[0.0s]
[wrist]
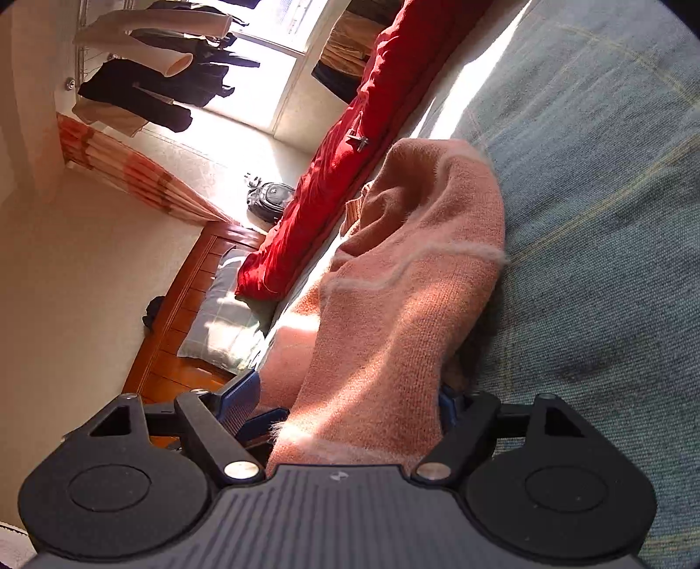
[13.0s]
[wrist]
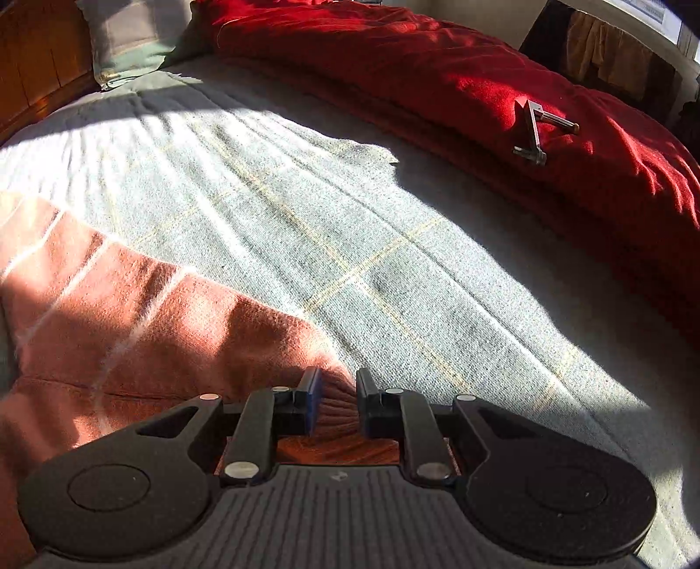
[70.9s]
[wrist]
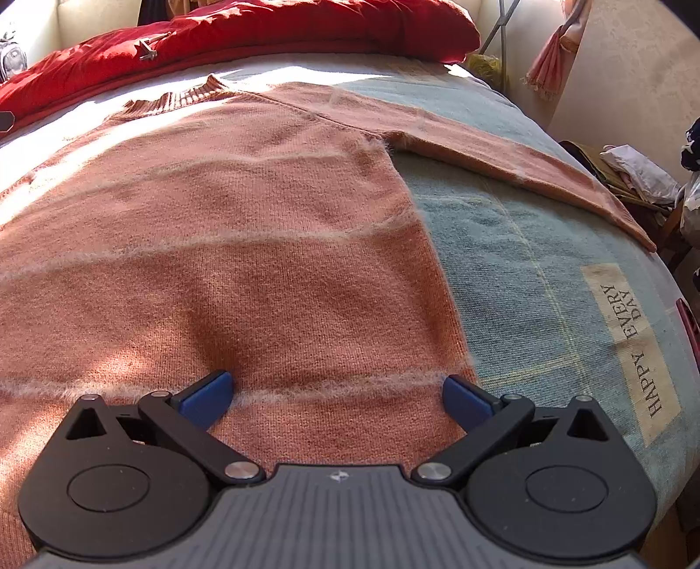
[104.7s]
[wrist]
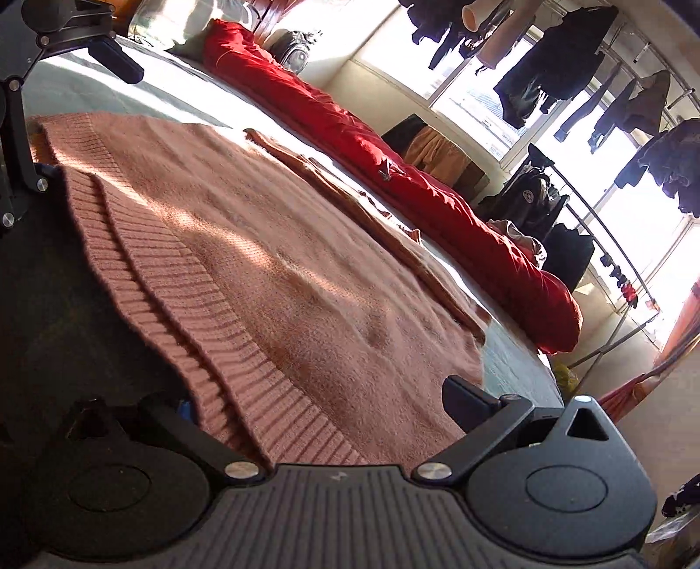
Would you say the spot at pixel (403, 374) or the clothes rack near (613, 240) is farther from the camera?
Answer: the clothes rack near (613, 240)
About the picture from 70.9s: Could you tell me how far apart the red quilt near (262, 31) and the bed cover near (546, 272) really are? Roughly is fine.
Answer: about 67 centimetres
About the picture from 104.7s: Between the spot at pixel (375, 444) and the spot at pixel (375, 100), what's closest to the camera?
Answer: the spot at pixel (375, 444)
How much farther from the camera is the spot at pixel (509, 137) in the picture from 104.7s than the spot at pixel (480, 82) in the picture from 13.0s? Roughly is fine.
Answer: 176 centimetres
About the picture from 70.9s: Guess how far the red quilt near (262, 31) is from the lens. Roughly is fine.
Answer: about 48 centimetres
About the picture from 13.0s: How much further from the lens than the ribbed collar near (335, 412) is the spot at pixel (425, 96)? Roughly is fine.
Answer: about 22 centimetres
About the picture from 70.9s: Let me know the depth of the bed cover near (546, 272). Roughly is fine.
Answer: about 21 centimetres
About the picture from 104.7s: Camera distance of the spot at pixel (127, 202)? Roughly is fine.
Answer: about 14 centimetres
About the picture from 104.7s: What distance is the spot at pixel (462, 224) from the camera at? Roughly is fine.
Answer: about 82 centimetres
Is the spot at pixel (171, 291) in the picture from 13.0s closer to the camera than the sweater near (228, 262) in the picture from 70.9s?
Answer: no
